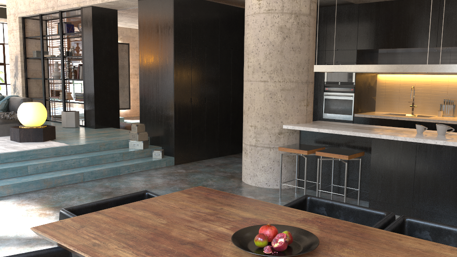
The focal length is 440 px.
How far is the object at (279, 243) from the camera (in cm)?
211.8
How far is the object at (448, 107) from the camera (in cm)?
817.9
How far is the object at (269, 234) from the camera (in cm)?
217.5
